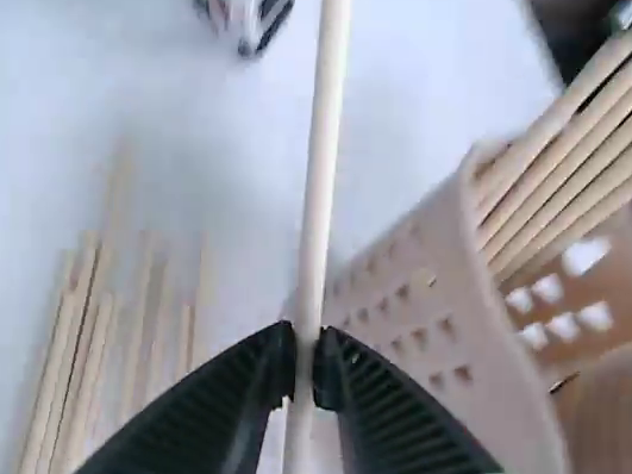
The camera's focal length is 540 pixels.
* **3D distance between point [237, 337] and point [299, 401]:** 13.8 cm
* **point [86, 7] distance to camera:** 28.0 cm
* **depth of point [83, 26]:** 27.7 cm
* **less depth (point [501, 381] vs point [237, 337]):** point [501, 381]
* **closer to camera (point [299, 401] vs point [194, 70]):** point [299, 401]
